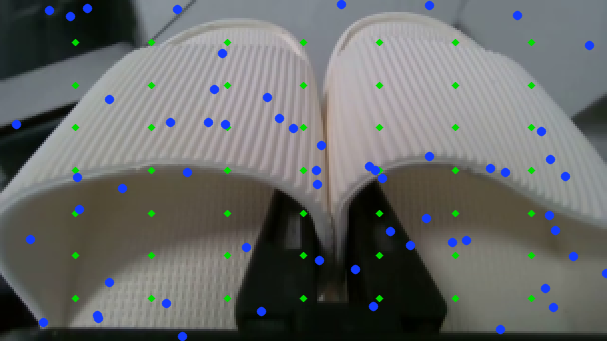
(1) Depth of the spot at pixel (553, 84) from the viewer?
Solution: 27 cm
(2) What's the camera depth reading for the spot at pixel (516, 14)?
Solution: 28 cm
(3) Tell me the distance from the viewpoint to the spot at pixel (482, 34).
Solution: 33 cm
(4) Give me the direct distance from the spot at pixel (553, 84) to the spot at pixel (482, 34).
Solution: 10 cm
